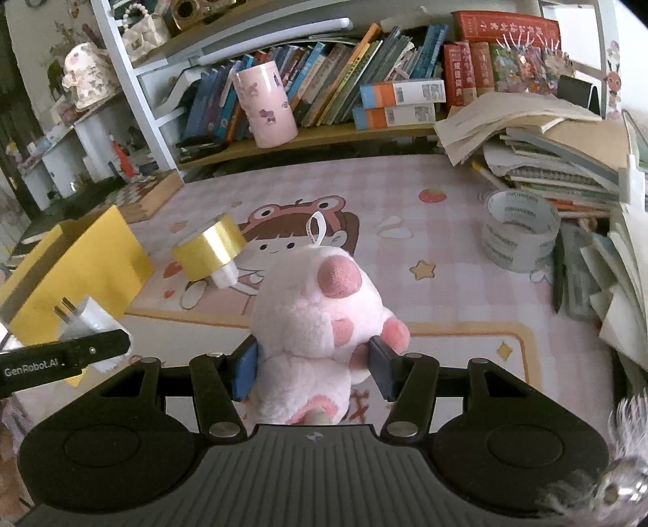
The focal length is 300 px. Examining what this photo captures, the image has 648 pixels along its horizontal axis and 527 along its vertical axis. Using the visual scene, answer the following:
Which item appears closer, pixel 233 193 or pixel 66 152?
pixel 233 193

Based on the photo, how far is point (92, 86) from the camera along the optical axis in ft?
1.622

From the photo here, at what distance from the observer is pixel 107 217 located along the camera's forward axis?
319 mm

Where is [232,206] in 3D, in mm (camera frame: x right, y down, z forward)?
(-132, -104, 481)

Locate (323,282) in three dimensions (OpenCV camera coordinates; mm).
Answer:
(4, 5, 120)

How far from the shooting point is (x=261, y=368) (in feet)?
0.392

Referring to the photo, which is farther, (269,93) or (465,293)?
(269,93)

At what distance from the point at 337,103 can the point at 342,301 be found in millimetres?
520

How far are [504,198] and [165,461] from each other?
33.6 centimetres

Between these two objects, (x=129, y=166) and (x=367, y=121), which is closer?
(x=367, y=121)

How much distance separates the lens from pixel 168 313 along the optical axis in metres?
0.321

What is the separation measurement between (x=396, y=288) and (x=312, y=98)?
452 millimetres

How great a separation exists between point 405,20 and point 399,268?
49.5 centimetres

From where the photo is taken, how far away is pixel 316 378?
0.378 ft

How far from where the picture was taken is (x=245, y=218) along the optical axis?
0.438 m

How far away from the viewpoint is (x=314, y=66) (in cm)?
48.1

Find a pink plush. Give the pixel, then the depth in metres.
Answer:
[320, 316], 0.118 metres

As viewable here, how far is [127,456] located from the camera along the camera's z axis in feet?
0.136
